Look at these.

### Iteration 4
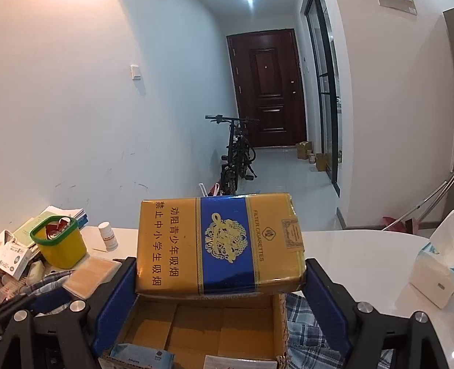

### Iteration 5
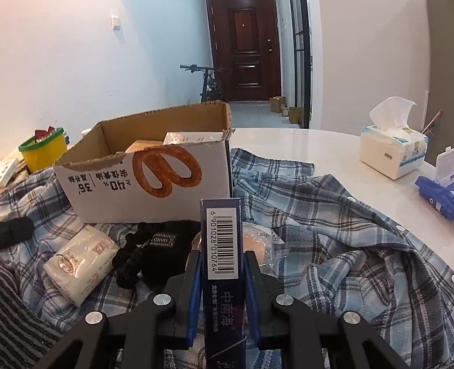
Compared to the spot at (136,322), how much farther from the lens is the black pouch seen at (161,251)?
approx. 0.11 m

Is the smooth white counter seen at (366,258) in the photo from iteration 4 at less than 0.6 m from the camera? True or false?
true

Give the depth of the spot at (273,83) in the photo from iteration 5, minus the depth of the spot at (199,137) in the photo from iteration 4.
1.61 m

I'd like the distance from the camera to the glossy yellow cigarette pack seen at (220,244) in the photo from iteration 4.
approx. 0.11 m

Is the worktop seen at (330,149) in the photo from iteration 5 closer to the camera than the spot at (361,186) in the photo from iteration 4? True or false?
true

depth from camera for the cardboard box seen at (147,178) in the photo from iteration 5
approx. 0.21 m

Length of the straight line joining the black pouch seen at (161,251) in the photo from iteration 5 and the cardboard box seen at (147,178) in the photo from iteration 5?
approx. 0.08 m

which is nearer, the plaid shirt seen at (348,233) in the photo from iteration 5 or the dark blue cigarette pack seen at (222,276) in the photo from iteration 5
the dark blue cigarette pack

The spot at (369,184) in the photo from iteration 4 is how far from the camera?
approx. 1.32 m

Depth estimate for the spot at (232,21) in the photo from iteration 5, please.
approx. 3.20 m

